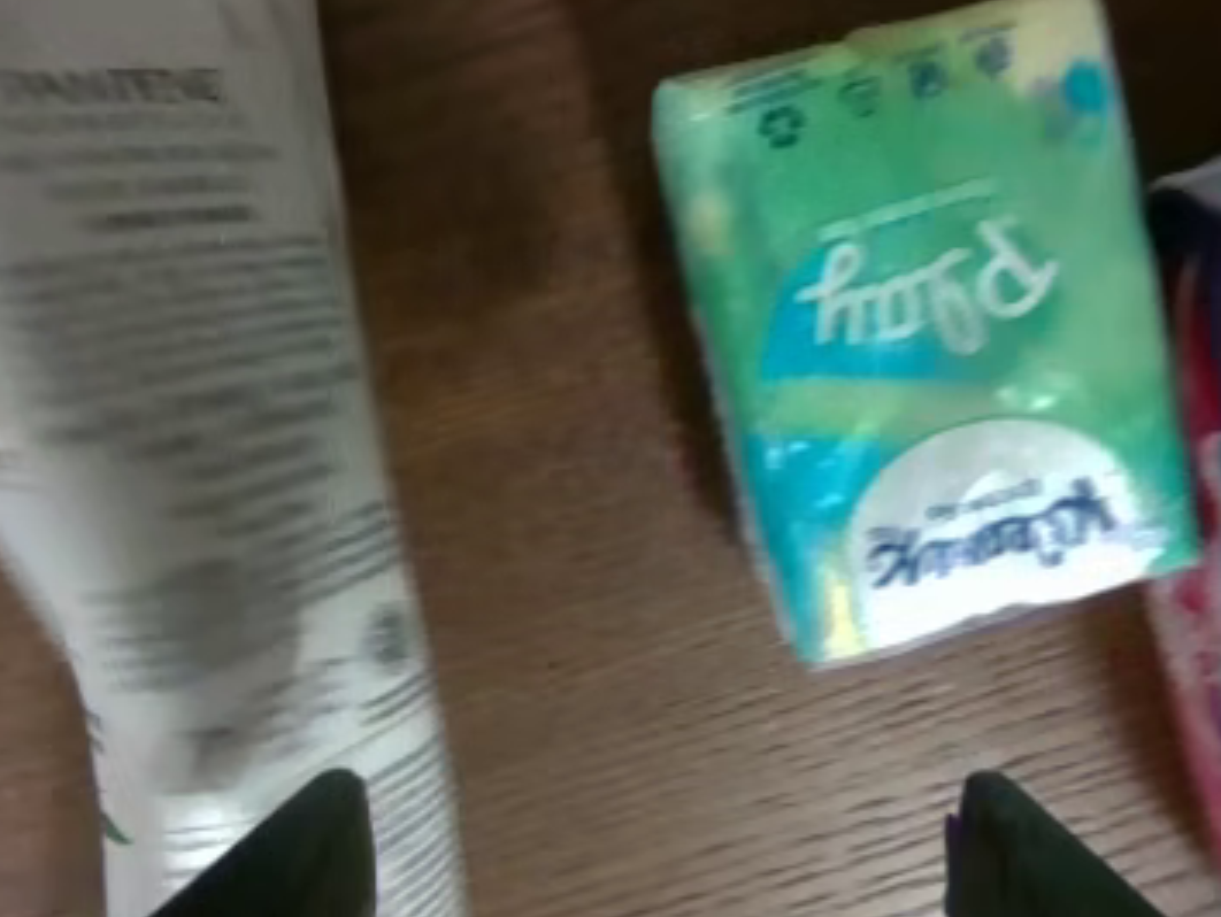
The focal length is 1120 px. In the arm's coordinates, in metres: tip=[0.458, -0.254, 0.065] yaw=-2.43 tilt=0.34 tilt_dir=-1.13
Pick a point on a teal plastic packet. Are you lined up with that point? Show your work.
Teal plastic packet: pixel (901, 163)
Going straight down, the gripper lands at: (604, 609)
Offset right in the image ≈ 0.032 m
Offset up in the image ≈ 0.061 m
Image right, in the arm's axes = (cos(yaw), sin(yaw)) = (cos(-2.43), sin(-2.43)) = (-0.757, -0.653)
Image up, in the arm's axes = (-sin(yaw), cos(yaw)) = (0.653, -0.757)
Move = offset right × image right + offset up × image up = 0.032 × (-0.757, -0.653) + 0.061 × (0.653, -0.757) = (0.016, -0.067) m
New position = tip + move = (0.458, -0.254) + (0.016, -0.067) = (0.474, -0.321) m
Distance to move = √(0.016² + (-0.067)²) = 0.069 m
Lined up (within 0.02 m)? 0.069 ≥ 0.02, so no
